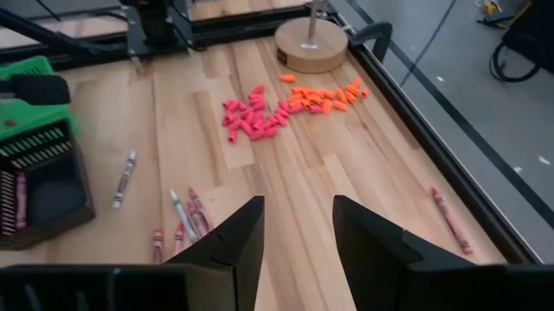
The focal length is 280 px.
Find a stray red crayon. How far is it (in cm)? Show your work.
Pixel: (451, 219)
Opposite edges: (433, 188), (470, 254)
Size in pixels = sqrt((470 - 433)**2 + (254 - 188)**2) = 76 px
Physical size ~ 9.1 cm
Depth = focal length * physical size / size in pixels = 280 * 9.1 / 76 = 33.5 cm
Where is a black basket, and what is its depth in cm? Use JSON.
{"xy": [39, 152], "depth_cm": 39.0}
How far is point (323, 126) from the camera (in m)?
0.456
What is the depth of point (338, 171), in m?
0.405
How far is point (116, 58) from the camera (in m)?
0.546
